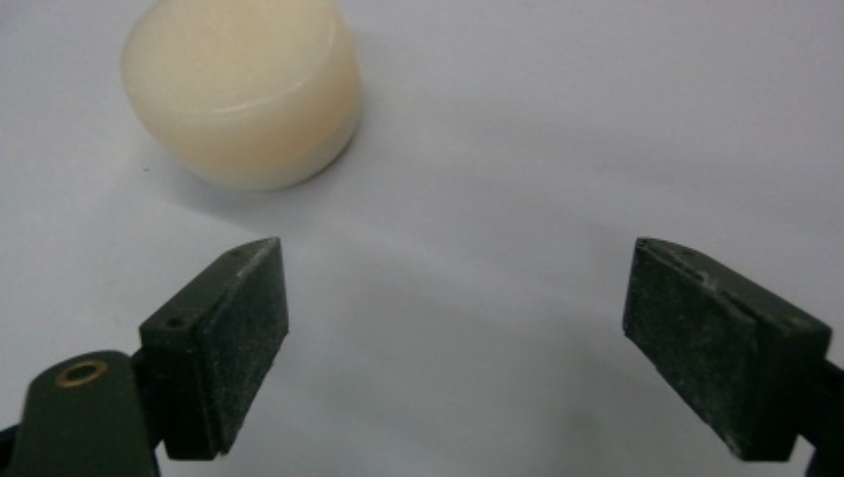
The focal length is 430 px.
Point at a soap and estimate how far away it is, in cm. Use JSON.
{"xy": [241, 86], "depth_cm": 11.1}
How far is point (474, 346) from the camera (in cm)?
11.3
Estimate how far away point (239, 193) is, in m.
0.138
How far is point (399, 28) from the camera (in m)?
0.164
